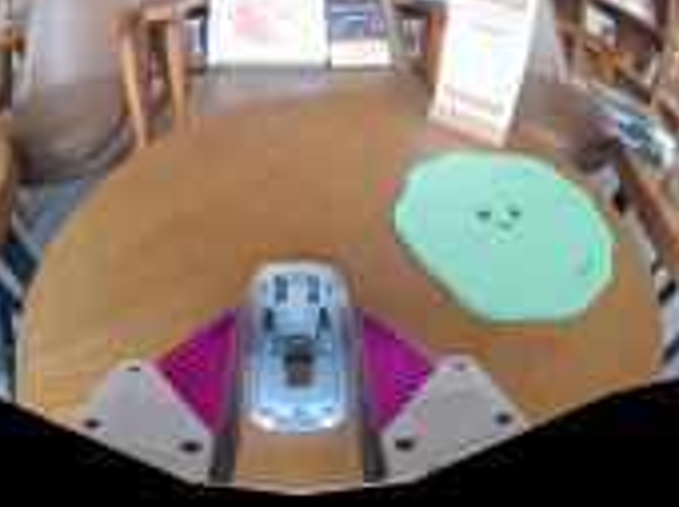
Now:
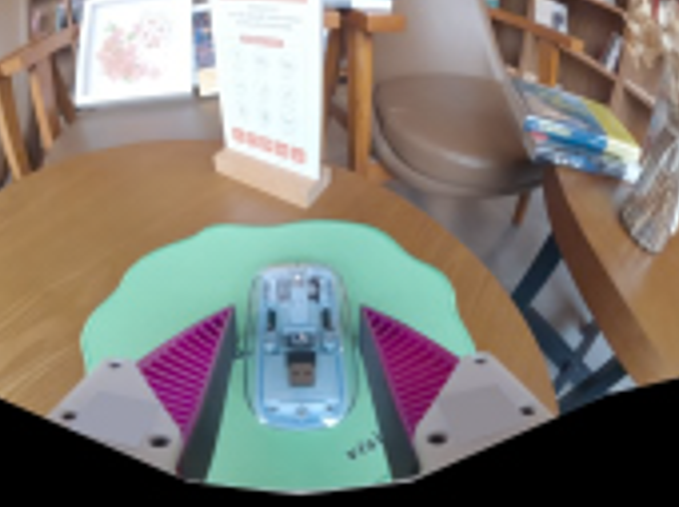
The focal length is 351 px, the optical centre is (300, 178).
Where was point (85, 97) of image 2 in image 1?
[217, 56]
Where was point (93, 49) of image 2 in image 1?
[224, 12]
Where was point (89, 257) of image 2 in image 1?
[361, 168]
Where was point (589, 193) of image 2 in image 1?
[643, 166]
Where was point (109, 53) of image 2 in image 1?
[241, 18]
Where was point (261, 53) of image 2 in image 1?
[486, 38]
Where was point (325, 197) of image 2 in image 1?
[507, 142]
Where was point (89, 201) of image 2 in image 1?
[328, 129]
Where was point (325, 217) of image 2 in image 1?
[513, 153]
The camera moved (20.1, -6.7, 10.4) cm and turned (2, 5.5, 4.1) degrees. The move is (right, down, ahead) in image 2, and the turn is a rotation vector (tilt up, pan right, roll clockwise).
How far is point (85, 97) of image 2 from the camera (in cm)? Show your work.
Same point in image 1: (217, 56)
Lens distortion: too large to triangulate
Depth ≈ 69.2 cm
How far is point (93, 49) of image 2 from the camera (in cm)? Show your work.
Same point in image 1: (224, 12)
Lens distortion: too large to triangulate
Depth ≈ 69.8 cm
